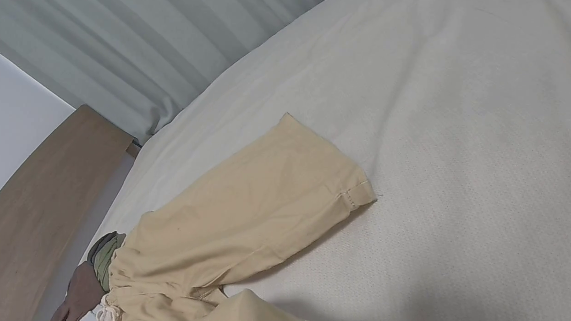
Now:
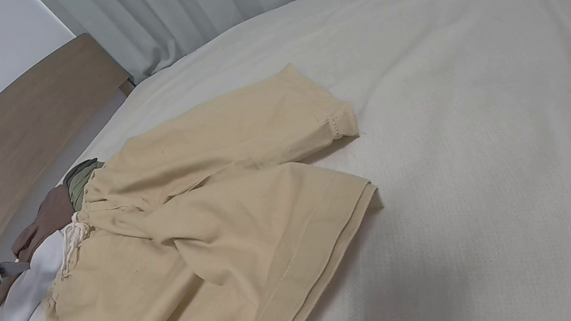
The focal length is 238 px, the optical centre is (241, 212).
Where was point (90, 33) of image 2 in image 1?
[89, 104]
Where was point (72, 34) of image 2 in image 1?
[71, 108]
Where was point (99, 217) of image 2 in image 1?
[128, 304]
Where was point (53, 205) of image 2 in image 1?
[81, 285]
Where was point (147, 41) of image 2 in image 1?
[144, 102]
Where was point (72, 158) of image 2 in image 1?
[92, 230]
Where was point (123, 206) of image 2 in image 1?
[149, 293]
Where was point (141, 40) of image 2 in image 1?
[138, 103]
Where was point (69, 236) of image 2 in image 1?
[102, 319]
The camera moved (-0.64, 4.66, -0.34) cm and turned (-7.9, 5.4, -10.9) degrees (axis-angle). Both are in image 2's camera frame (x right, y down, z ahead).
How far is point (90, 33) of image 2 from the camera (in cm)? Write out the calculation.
Same point in image 1: (89, 104)
Lens distortion: too large to triangulate
Depth by eye ≈ 97.0 cm
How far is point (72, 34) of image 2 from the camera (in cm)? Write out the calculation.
Same point in image 1: (71, 108)
Lens distortion: too large to triangulate
Depth by eye ≈ 97.6 cm
